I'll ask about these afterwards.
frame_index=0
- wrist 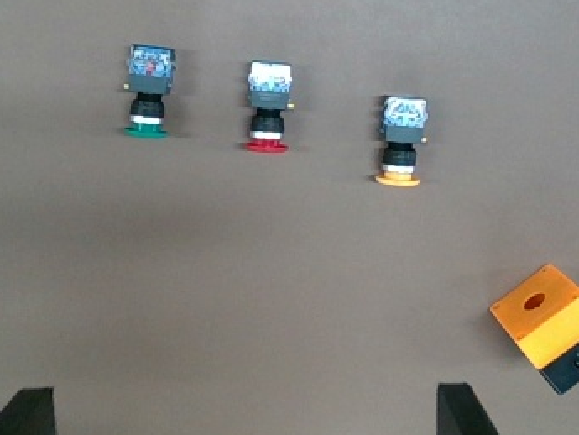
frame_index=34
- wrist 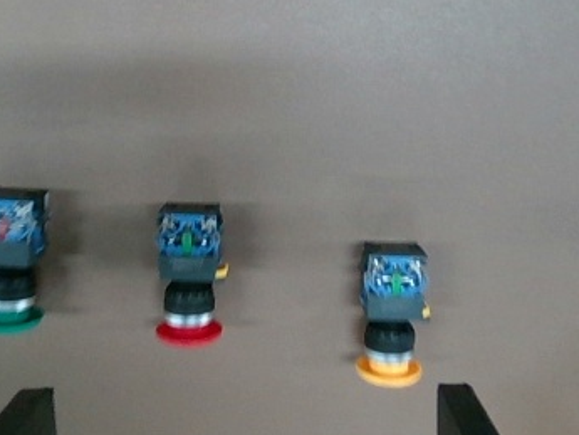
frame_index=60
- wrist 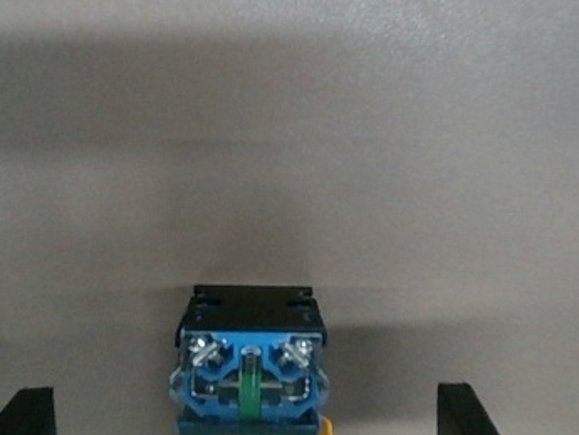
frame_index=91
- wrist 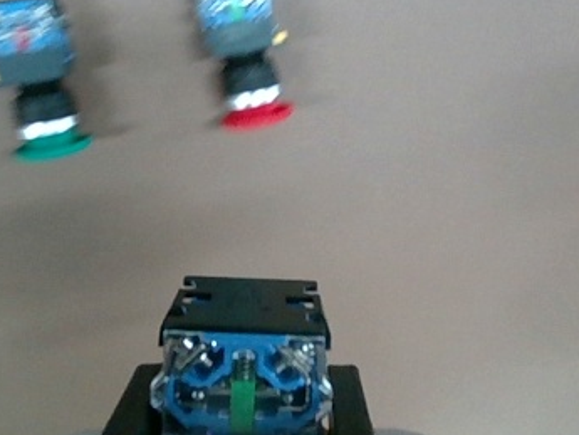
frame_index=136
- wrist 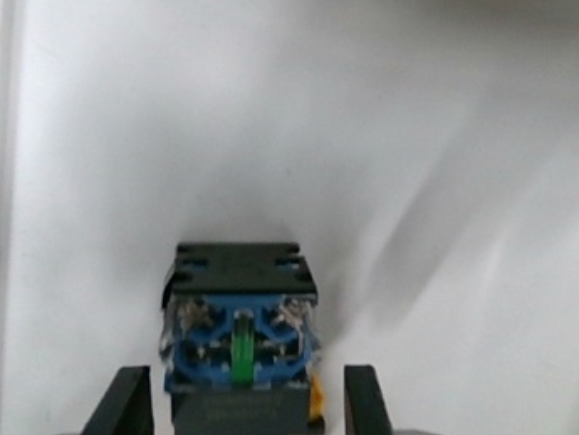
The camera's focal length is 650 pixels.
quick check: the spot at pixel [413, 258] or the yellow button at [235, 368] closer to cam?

The yellow button at [235, 368]

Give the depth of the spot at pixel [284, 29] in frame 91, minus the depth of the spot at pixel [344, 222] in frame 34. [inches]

-2.1 inches

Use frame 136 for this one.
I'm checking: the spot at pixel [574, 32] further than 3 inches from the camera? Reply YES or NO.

YES

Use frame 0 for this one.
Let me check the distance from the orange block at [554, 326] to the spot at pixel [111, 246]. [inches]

15.6 inches

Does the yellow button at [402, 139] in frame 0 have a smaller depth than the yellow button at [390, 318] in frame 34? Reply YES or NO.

NO

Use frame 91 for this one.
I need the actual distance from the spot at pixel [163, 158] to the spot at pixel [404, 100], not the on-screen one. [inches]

5.4 inches

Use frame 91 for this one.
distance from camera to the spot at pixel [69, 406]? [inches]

16.2 inches

